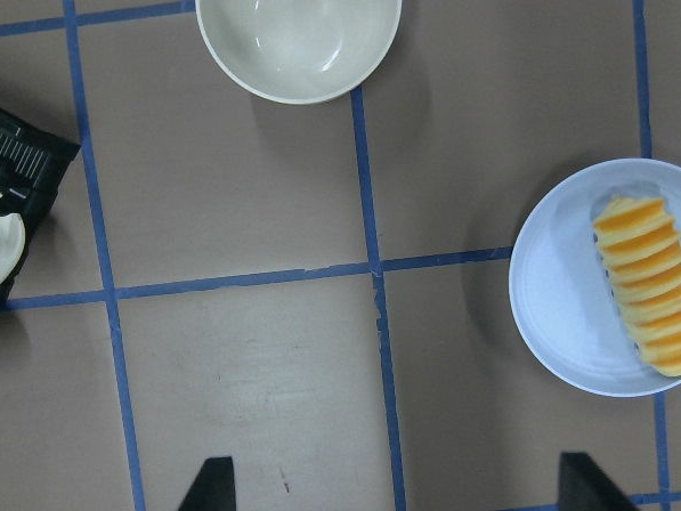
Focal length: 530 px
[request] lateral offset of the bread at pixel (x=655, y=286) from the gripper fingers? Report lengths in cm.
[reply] Right by 23.1 cm.
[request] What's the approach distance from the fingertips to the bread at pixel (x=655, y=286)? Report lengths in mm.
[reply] 266 mm.
